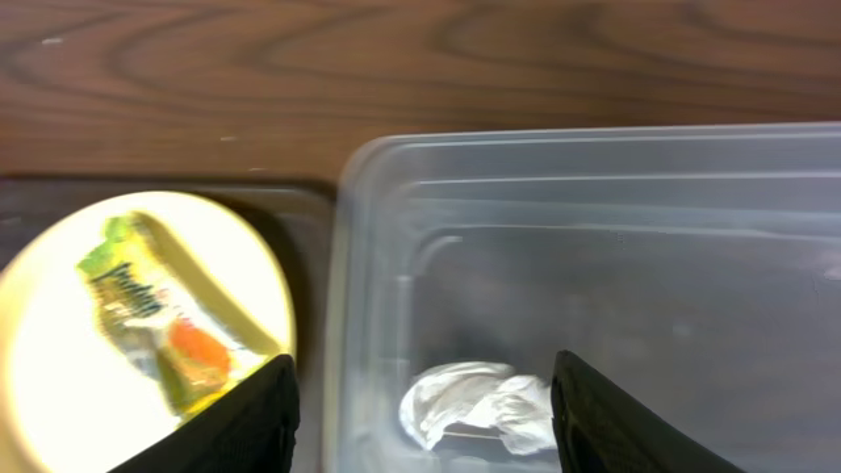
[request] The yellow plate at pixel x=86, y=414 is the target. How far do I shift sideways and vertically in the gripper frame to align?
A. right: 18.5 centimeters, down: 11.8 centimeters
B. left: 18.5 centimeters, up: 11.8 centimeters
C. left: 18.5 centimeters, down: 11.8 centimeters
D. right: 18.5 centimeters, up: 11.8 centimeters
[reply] C
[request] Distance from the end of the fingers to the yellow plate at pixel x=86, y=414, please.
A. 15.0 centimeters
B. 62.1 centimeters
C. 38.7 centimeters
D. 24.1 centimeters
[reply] D
